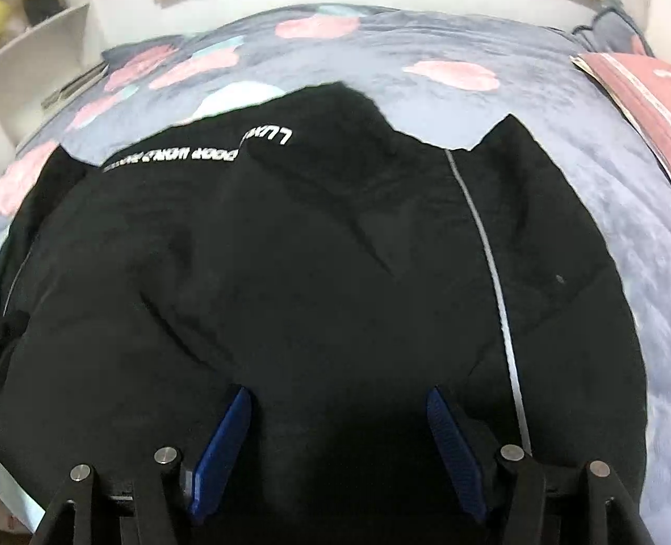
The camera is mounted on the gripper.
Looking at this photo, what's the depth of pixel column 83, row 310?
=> It's roughly 116 mm from the lens.
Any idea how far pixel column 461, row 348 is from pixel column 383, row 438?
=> About 45 mm, straight-line.
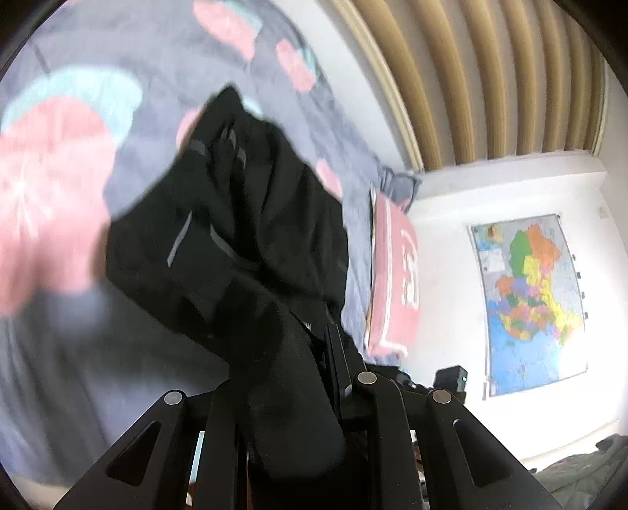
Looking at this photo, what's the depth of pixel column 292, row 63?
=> It's roughly 543 mm from the lens.
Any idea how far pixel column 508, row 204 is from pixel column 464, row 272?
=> About 506 mm, straight-line.
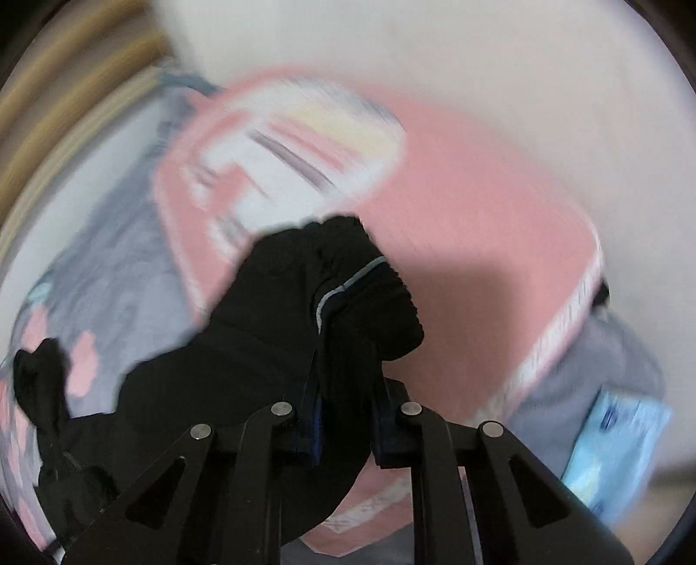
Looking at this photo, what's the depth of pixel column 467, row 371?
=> It's roughly 166 mm from the lens.
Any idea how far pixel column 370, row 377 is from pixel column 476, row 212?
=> About 148 mm, straight-line.
